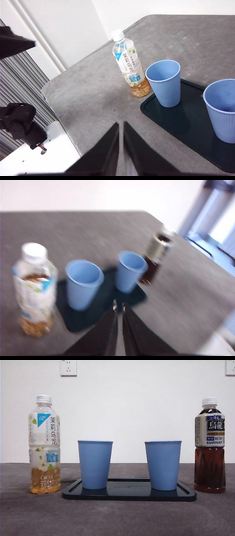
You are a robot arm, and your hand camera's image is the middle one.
Measured point to point, the pale bottle at (35, 290) and the tray at (106, 302) are 24.0 cm apart.
Measured point to point, the spot at (46, 319) and the spot at (40, 269) are 12.9 cm apart.
Measured point to point, the spot at (108, 226) and the spot at (50, 288) are 59.5 cm apart.
Measured point to point, the spot at (1, 208) and the spot at (41, 254) are 56.1 cm apart.
